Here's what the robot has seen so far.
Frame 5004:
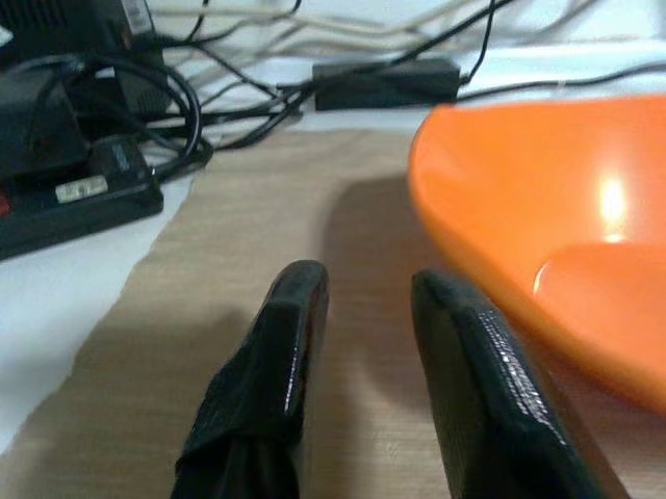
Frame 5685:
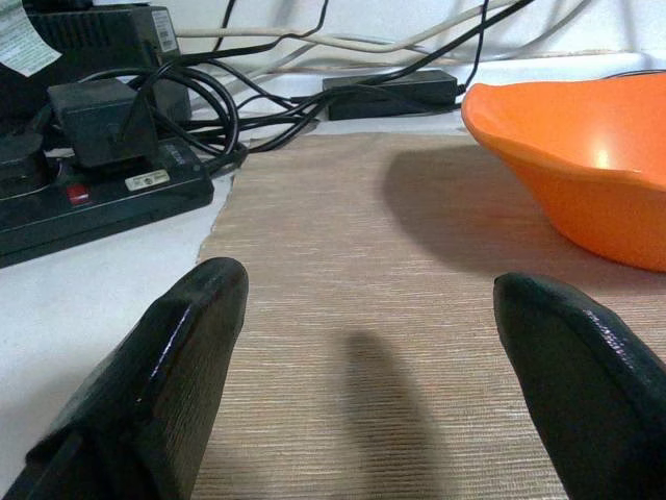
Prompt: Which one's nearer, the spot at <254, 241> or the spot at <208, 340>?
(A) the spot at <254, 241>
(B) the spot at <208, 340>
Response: (B) the spot at <208, 340>

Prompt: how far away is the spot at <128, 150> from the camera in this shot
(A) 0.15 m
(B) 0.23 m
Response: (B) 0.23 m

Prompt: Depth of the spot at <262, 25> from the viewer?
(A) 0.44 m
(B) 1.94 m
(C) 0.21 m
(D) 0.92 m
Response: (A) 0.44 m

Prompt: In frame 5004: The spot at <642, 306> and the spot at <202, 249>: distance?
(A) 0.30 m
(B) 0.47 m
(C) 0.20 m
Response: (C) 0.20 m

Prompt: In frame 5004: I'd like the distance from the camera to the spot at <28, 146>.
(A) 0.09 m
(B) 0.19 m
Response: (B) 0.19 m

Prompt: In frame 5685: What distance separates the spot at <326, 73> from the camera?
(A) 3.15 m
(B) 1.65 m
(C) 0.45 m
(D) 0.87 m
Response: (C) 0.45 m

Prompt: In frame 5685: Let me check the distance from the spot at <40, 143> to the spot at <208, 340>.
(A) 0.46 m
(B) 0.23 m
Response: (B) 0.23 m

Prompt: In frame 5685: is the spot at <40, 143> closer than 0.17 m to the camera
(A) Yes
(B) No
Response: (B) No

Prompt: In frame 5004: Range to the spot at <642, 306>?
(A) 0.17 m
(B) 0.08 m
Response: (A) 0.17 m

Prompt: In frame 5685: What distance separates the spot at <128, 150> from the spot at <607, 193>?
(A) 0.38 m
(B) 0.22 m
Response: (B) 0.22 m

